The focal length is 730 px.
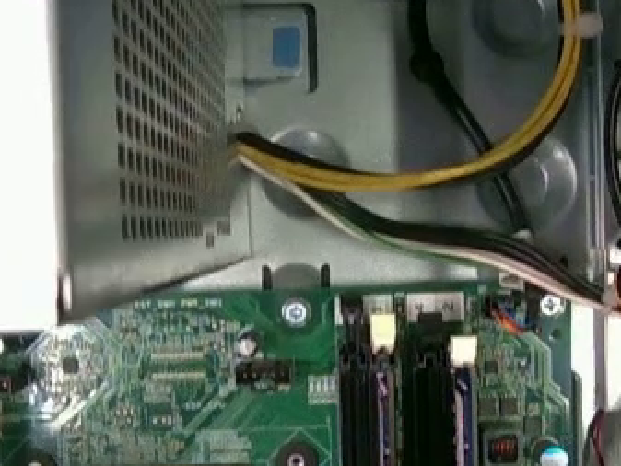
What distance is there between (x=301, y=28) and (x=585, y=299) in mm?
114

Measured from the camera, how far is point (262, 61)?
219 millimetres

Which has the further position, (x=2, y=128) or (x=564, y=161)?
(x=564, y=161)

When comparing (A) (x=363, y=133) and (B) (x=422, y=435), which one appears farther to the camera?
(A) (x=363, y=133)

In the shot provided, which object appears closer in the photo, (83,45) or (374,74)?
(83,45)

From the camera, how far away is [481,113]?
0.713ft

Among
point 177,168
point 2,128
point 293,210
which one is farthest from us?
point 293,210

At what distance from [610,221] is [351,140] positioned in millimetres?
81

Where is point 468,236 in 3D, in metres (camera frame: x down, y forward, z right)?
(0.001, 0.205, 0.045)

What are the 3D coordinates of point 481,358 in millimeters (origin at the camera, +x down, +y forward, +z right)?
(36, 208, 50)

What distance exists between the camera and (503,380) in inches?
8.16

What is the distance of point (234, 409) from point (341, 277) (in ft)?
0.16

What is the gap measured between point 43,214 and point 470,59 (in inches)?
6.86

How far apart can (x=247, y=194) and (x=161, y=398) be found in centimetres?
6.4

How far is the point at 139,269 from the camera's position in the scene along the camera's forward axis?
9.4 centimetres

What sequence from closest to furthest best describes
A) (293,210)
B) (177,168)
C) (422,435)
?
1. (177,168)
2. (422,435)
3. (293,210)

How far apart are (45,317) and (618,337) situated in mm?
186

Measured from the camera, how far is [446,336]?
0.635 feet

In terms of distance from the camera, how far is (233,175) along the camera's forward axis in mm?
188

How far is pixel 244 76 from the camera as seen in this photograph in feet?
0.71

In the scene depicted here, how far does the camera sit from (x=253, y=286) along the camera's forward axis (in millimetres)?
218

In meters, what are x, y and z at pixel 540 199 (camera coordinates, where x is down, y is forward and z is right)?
(-0.010, 0.216, 0.069)

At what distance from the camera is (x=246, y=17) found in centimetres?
22.1
